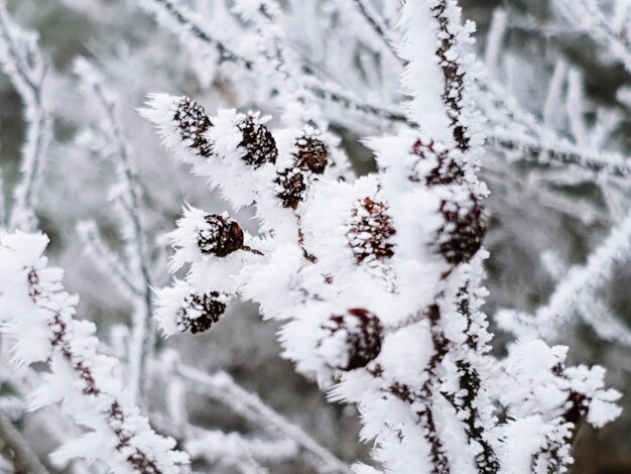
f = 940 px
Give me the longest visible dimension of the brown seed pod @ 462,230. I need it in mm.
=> 15 millimetres
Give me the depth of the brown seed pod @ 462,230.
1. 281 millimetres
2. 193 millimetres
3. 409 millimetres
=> 2. 193 millimetres
